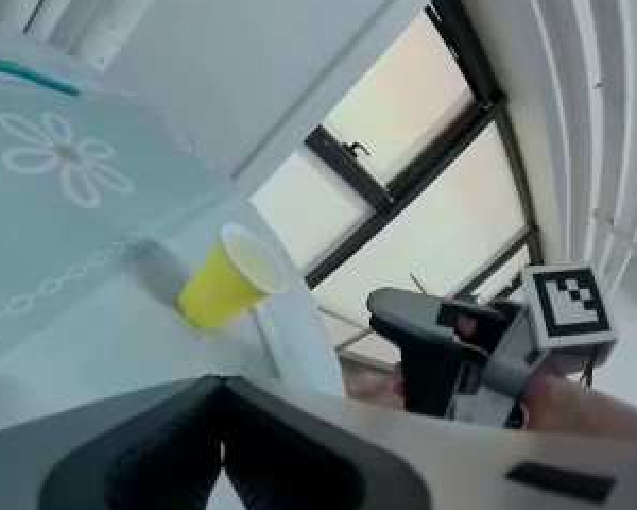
How far would I have to move to get from point (470, 145) to the teal strip at (13, 69) in a straight line? Answer in m. Leave out the unit. -> 2.06
How far would I have to move to get from the cup at (228, 283) to point (330, 141) in a straight line? Answer in m. Leave out the unit. -> 1.28
How far would I have to move to get from point (406, 124) to point (364, 287) in a straight line? Answer in m. Leave out the unit. -> 1.17
How far would I have to move to get from point (391, 128) to point (374, 364) in a straight line? Answer in m. Leave out the unit. -> 1.96
Which of the cup at (228, 283) and point (391, 128) is at the front, depth-wise? -> cup at (228, 283)
